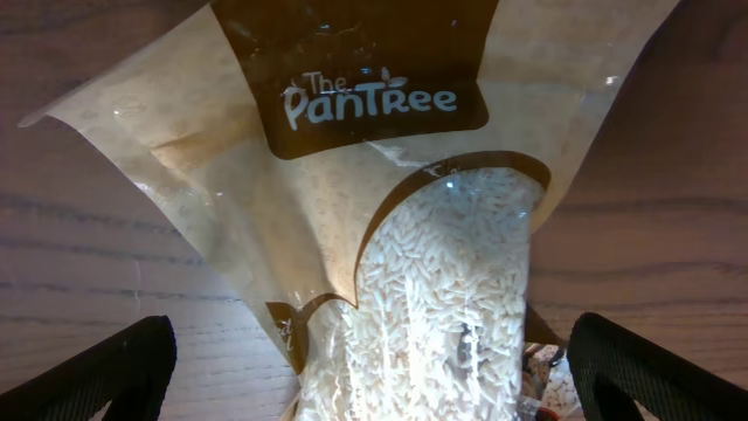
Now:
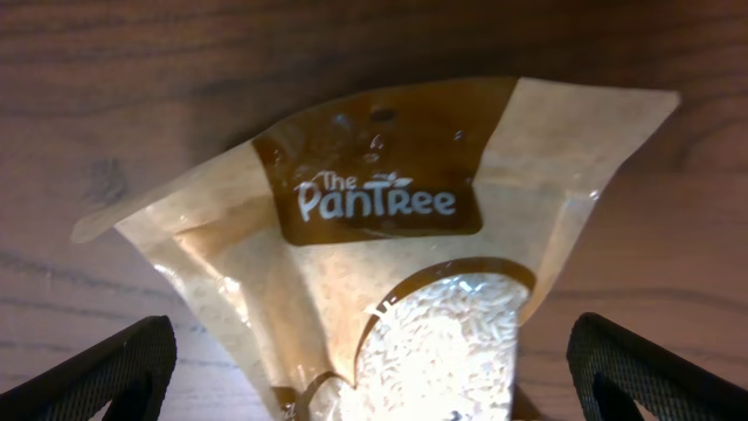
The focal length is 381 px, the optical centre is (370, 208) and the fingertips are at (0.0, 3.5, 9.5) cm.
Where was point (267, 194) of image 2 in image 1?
[249, 102]
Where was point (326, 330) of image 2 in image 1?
[323, 248]
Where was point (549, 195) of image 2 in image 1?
[564, 86]
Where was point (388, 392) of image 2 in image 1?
[392, 307]
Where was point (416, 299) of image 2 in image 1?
[417, 202]
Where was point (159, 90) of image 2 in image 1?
out of view
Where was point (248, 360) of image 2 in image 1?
[242, 281]
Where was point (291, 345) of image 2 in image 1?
[285, 262]
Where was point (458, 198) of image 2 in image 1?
[460, 94]
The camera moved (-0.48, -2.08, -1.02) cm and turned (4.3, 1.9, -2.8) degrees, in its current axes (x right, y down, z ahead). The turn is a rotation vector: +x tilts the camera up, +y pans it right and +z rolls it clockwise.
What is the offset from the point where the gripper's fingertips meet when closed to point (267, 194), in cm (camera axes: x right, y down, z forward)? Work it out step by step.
In image 1: (249, 102)
Lens distortion: small
With the camera's turn undone = (249, 102) rotated by (-4.3, -1.9, 2.8) degrees = (242, 125)
Shift in y = 125 - 194 = -69 px
Pixels from centre = 125 - 208 = -83 px
Depth = (focal length · move down - pixels from centre · move ahead) / shift = (381 · (-2.08) - (-83) · (-1.02)) / (-69) = (-792.48 - 84.66) / (-69) = -877.14 / (-69) = 12.7 cm
Right of the camera = (x - centre x) · depth / focal length = (267 - 370) · 12.7 / 381 = -3.4 cm
Down from the camera = (y - centre y) · depth / focal length = (194 - 208) · 12.7 / 381 = -0.5 cm
From the fingertips = (right, down, depth) - fingertips = (-3.4, -0.5, 12.7) - (0.0, 3.5, 9.5) = (-3.4, -4.0, 3.2) cm
Would the fingertips close on that exact spot? no
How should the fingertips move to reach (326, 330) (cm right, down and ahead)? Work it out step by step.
In image 1: (323, 248)
Lens distortion: small
With the camera's turn undone = (323, 248) rotated by (-4.3, -1.9, 2.8) degrees = (307, 275)
Shift in y = 275 - 330 = -55 px
Pixels from centre = 275 - 208 = 67 px
Depth = (focal length · move down - pixels from centre · move ahead) / shift = (381 · (-2.08) - 67 · (-1.02)) / (-55) = (-792.48 - (-68.34)) / (-55) = -724.14 / (-55) = 13.2 cm
Right of the camera = (x - centre x) · depth / focal length = (326 - 370) · 13.2 / 381 = -1.5 cm
Down from the camera = (y - centre y) · depth / focal length = (330 - 208) · 13.2 / 381 = 4.2 cm
From the fingertips = (right, down, depth) - fingertips = (-1.5, 4.2, 13.2) - (0.0, 3.5, 9.5) = (-1.5, 0.7, 3.7) cm
Would the fingertips close on that exact spot? no
